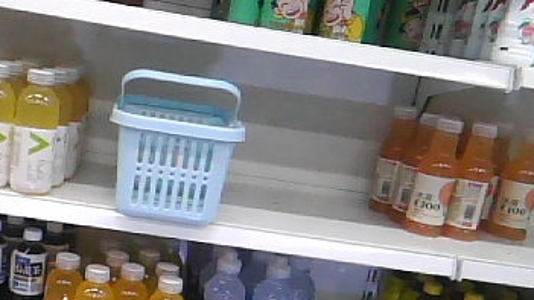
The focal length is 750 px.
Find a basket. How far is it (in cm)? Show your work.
Location: (172, 148)
Opposite edges: (117, 140), (231, 156)
Span in the image = √((231 - 117)² + (156 - 140)²) = 115 px
Physical span ≈ 14.9 cm
Depth = focal length · physical span / span in the image = 750 · 14.9 / 115 = 97.2 cm
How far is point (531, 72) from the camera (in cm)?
108.4
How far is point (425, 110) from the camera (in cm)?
147.4
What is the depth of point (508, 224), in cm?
135.7
